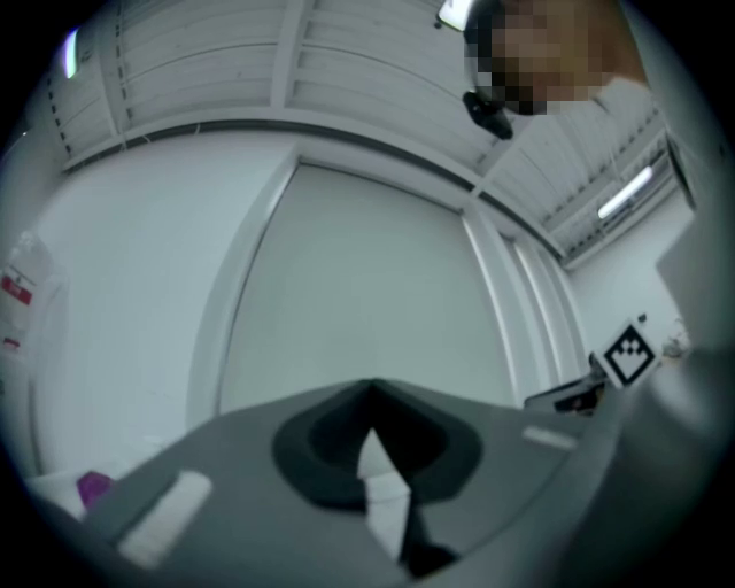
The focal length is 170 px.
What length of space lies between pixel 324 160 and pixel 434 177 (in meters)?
0.943

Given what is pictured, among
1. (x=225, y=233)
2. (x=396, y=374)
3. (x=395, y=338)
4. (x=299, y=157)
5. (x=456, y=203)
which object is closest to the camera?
(x=225, y=233)

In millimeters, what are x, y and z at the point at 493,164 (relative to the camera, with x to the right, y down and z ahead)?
(1186, -1234, 1207)

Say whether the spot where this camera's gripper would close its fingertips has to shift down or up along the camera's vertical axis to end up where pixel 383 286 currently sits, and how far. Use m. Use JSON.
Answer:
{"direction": "up", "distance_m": 0.089}

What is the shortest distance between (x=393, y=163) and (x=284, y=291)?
126.8 centimetres

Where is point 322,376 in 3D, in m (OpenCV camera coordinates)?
(-0.164, 0.289, 0.563)

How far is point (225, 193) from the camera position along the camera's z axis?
1.824ft

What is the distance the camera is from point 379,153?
1.183 m

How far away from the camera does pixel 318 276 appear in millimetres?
729

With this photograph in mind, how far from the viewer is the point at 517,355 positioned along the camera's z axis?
34.77 inches

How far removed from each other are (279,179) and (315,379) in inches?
41.14

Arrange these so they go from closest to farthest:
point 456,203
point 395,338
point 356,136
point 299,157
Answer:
1. point 395,338
2. point 299,157
3. point 356,136
4. point 456,203

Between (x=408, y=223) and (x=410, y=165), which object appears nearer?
(x=408, y=223)

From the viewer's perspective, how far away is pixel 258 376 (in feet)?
1.612

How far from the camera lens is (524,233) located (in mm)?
1741

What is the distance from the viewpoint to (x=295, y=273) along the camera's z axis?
69.7 cm

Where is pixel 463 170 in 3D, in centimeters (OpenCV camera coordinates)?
(86.8, -113.6, 127.4)

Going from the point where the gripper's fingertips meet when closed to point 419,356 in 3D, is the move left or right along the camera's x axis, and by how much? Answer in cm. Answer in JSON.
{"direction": "right", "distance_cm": 21.6}

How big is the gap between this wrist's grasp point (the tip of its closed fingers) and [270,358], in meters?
0.570

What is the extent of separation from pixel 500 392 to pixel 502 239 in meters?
1.791

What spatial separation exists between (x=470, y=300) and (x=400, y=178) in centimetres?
111.1

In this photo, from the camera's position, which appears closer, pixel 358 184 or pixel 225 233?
pixel 225 233

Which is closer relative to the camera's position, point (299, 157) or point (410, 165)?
point (299, 157)

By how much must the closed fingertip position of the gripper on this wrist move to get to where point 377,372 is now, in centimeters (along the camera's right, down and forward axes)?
(2.5, 25.0, 52.1)

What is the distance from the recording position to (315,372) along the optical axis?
561mm

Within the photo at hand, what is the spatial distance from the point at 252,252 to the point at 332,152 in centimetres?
99.7

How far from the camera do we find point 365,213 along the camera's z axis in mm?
1022
